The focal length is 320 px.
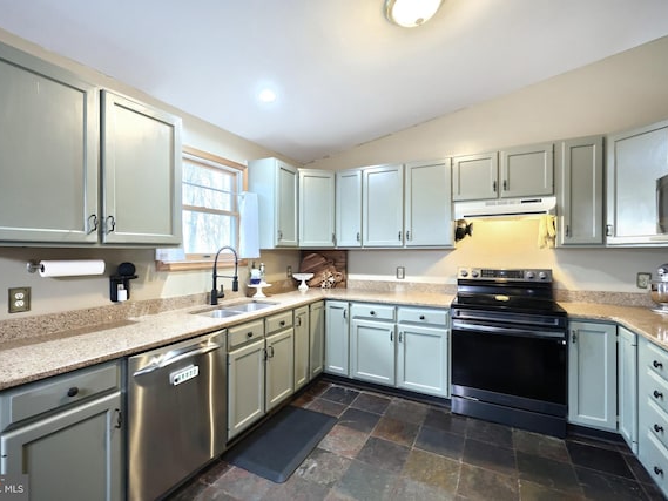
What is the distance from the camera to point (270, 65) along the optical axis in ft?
7.01

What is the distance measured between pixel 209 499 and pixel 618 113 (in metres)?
4.02

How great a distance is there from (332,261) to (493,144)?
204cm

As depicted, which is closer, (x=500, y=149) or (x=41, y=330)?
(x=41, y=330)

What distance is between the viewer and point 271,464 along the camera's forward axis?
1935 mm

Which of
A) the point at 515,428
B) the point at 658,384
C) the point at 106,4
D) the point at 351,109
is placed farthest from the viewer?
the point at 351,109

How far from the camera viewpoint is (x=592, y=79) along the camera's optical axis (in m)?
2.78

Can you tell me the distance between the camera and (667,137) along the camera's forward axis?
2.17 meters

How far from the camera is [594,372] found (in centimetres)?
228

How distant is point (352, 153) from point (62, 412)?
3371 millimetres

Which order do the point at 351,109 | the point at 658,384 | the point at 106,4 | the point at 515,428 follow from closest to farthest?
the point at 106,4 → the point at 658,384 → the point at 515,428 → the point at 351,109

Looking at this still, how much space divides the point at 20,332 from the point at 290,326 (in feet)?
5.44

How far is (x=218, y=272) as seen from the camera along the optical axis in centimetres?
278

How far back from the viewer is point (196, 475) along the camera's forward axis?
1832 mm

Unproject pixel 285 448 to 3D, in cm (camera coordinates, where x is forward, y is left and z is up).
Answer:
(209, 32, -131)

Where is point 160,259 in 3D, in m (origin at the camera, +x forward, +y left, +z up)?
(2.24, 1.25, -0.07)

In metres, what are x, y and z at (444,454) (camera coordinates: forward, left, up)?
(2.10, -0.71, -1.33)

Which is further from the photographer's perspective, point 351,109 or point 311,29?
point 351,109

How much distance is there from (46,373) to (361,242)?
2.65 m

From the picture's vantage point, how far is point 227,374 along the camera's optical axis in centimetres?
199

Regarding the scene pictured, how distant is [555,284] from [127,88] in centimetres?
370

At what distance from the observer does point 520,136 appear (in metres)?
3.02

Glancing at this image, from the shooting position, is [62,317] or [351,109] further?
[351,109]
